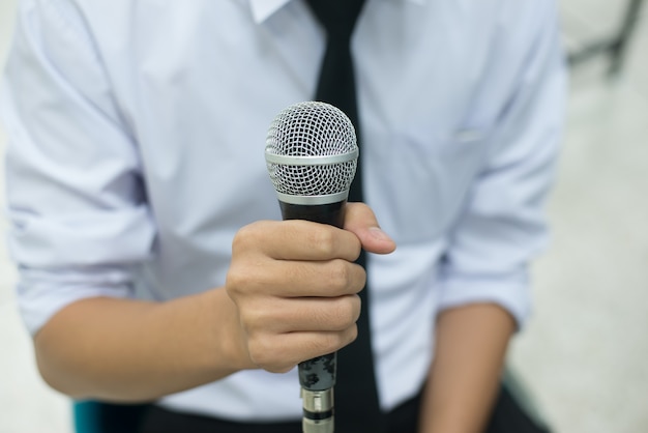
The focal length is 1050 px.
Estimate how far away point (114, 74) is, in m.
0.765
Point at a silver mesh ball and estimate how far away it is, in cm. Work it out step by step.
Location: (312, 142)
Edge pixels: (311, 102), (312, 195)
Size in the image = sqrt((312 - 311)^2 + (195 - 102)^2) = 93 px
True size ≈ 5.2 cm
Distance = focal length * true size / size in the image = 1050 * 5.2 / 93 = 58.7 cm
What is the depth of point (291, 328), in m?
0.617
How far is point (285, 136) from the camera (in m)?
0.587
